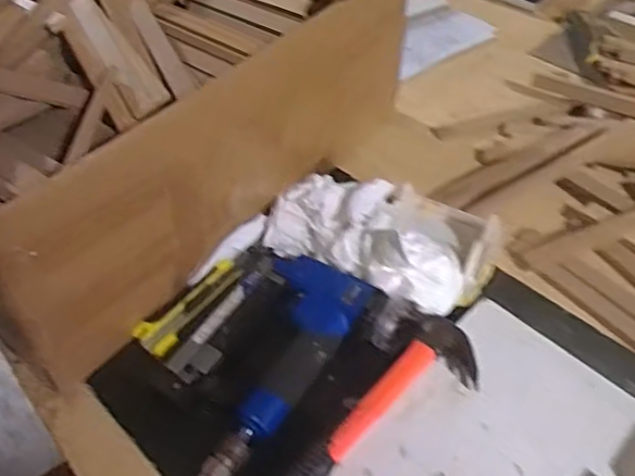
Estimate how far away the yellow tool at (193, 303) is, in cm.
62.7
